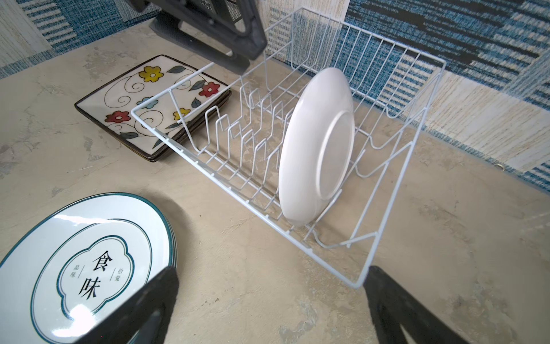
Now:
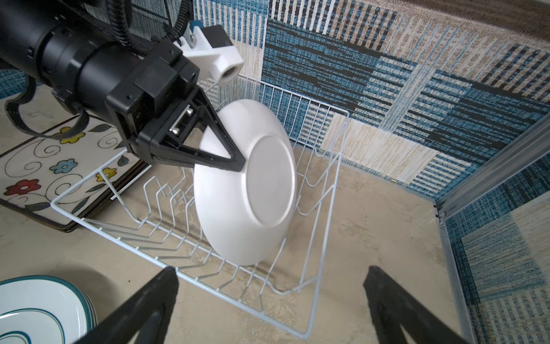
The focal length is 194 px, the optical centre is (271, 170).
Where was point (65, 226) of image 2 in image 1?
[150, 155]
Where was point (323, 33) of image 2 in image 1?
out of view
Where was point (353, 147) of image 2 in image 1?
[450, 115]
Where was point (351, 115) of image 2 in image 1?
[461, 72]
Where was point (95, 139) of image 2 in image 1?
[172, 80]
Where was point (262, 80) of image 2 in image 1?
[346, 21]
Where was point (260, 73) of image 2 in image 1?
[345, 12]
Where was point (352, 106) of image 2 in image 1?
[468, 59]
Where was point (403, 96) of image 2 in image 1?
out of view
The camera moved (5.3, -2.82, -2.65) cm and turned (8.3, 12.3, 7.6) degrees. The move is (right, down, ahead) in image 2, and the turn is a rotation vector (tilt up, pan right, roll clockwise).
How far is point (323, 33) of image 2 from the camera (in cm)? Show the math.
Same point in image 1: out of view, so can't triangulate
Depth by eye ≈ 40.9 cm
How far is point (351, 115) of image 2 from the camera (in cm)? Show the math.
Same point in image 1: (461, 72)
Lens distortion: small, but non-square pixels can throw off triangulation
Depth by eye ≈ 49.2 cm
